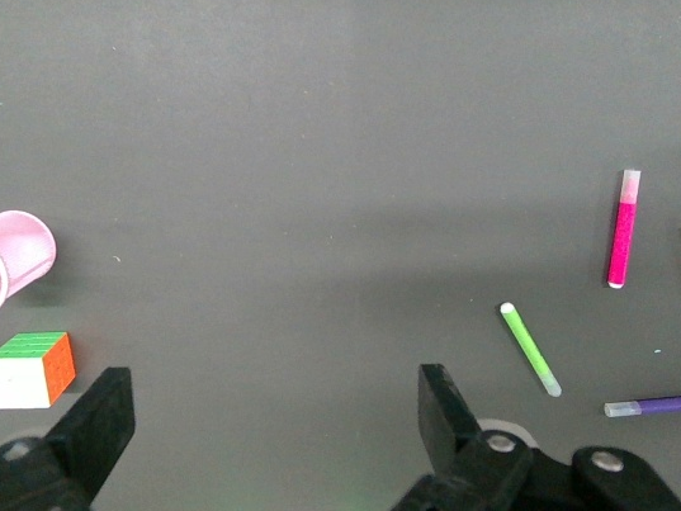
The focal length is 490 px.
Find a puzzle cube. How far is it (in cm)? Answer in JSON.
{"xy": [29, 367], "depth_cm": 51.8}
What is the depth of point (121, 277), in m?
0.554
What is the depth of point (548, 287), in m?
0.550
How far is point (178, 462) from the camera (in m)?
0.607
